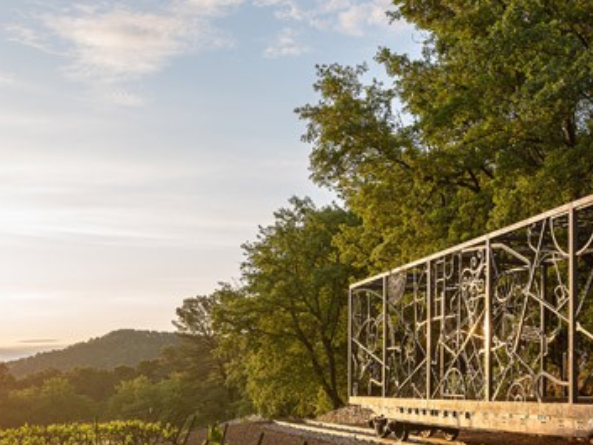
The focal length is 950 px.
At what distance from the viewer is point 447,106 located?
72.2ft

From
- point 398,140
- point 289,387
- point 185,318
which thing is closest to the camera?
point 398,140

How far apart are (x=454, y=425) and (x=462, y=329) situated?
180cm

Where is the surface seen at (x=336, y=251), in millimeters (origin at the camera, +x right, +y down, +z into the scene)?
(1855, 1287, 43351)

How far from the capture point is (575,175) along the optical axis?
19152mm

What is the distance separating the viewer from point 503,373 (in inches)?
632

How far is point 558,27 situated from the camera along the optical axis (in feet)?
60.0

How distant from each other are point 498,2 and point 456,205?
16.9 ft

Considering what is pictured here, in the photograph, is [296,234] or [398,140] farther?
[296,234]

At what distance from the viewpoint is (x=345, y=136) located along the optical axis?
84.3ft

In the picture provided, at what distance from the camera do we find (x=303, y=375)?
143ft

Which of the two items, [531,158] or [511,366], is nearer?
[511,366]

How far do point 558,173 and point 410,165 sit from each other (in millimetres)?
6323

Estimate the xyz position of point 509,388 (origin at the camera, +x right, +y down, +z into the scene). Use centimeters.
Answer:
(356, 278, 1579)

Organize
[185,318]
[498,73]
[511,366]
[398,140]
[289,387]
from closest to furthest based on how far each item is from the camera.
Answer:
[511,366], [498,73], [398,140], [289,387], [185,318]

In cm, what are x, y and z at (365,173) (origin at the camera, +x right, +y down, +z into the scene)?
(187, -132, 2566)

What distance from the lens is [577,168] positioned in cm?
1903

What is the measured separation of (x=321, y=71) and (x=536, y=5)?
30.5ft

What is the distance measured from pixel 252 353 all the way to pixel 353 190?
17935mm

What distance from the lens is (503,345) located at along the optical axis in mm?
15972

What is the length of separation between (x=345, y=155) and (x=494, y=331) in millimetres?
10469

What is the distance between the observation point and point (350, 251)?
101ft

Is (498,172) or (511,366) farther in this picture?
(498,172)
